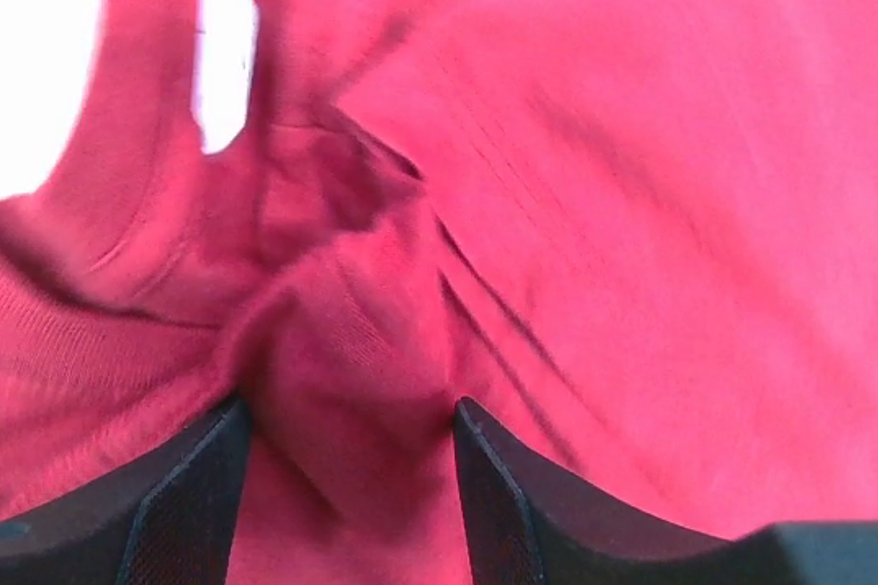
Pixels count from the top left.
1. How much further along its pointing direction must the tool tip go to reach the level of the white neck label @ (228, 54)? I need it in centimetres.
Approx. 4.3 cm.
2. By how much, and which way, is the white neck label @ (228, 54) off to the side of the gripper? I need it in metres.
0.023 m left to line up with the white neck label @ (228, 54).
